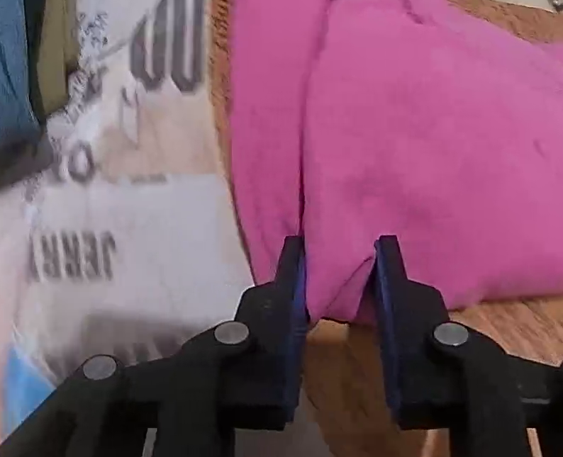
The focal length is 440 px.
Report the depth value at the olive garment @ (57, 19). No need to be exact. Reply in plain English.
The depth is 0.18m.

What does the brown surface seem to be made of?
Wood, or something wood-like.

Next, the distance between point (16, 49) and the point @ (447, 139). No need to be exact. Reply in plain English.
The distance is about 0.17m.

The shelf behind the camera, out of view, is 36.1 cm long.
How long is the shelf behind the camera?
36.1 cm

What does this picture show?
A black two-fingered gripper is at the edge of a bright pink piece of fabric lying on a brown surface beside printed paper, with blue and olive fabric at the upper left.

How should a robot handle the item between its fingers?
Pinch the edge and lift gently.

